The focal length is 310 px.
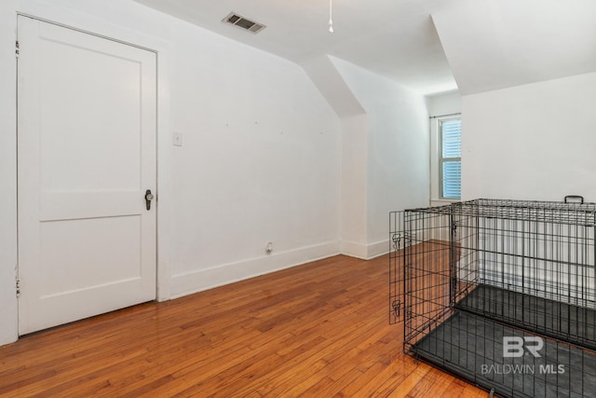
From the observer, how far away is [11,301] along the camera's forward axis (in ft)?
6.79

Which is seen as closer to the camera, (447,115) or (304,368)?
(304,368)

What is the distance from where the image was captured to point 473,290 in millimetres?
2848

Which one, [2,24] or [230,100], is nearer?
[2,24]

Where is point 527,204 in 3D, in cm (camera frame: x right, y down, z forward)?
(215, 5, 288)

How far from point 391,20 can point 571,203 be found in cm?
229

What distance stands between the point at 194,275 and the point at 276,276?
0.92 meters

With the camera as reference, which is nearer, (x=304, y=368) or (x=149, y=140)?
(x=304, y=368)

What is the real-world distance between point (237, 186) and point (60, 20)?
1914 mm

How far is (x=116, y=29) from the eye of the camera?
2465 mm

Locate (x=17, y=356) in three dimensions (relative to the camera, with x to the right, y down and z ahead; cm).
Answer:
(-173, 97, 189)

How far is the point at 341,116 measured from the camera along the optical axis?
14.5ft

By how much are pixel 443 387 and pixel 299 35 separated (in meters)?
3.16

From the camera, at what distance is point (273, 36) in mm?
3164

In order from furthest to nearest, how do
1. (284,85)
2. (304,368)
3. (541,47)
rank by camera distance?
1. (284,85)
2. (541,47)
3. (304,368)

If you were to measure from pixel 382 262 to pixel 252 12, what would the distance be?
3.20 m

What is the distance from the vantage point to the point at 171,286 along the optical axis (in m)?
2.81

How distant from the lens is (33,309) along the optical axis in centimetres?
217

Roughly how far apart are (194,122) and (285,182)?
129 cm

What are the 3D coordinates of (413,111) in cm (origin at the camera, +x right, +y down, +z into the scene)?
(193, -147, 516)

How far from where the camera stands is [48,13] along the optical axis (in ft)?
7.14

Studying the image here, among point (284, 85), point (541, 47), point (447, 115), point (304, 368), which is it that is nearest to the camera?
point (304, 368)

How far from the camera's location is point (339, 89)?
4.01 m
